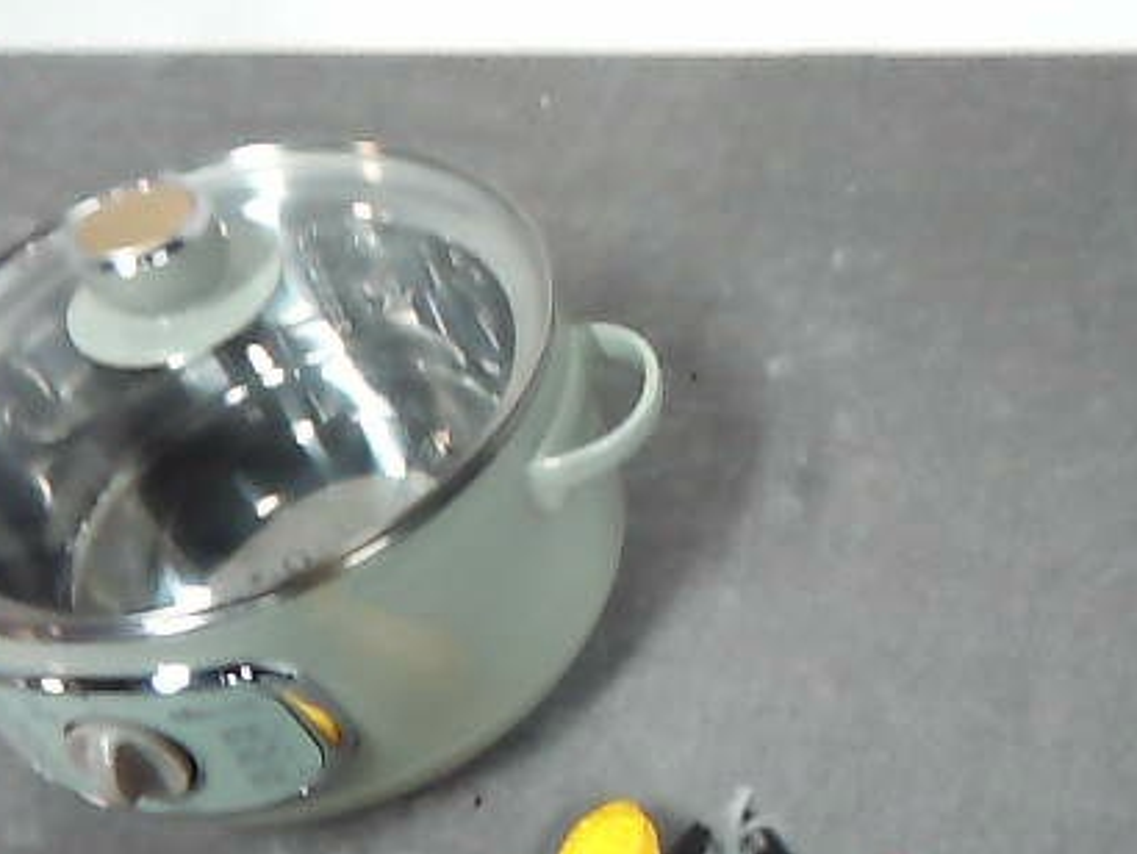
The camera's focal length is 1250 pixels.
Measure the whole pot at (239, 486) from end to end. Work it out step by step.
True span ≈ 24.5 cm
Endpoints: (5, 737), (529, 225)
Apparent span = √((529 - 5)² + (737 - 225)²) = 733 px
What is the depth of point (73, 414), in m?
0.490
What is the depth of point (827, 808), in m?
0.452
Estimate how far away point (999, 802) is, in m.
0.444
